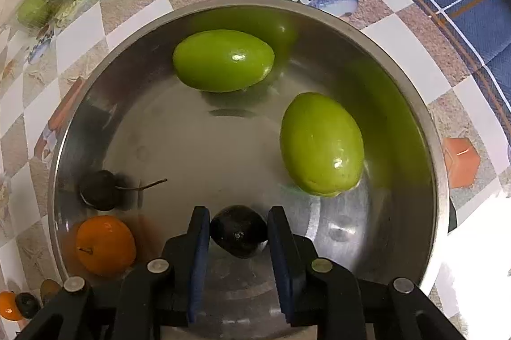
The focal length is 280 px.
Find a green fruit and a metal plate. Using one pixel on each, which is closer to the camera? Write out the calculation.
Green fruit: pixel (322, 142), depth ≈ 11.4 cm
Metal plate: pixel (136, 122), depth ≈ 18.5 cm
Compare the depths: 11.4 < 18.5
Answer: green fruit
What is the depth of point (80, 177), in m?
0.174
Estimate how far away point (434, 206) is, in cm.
9.5
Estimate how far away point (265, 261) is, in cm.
14.4
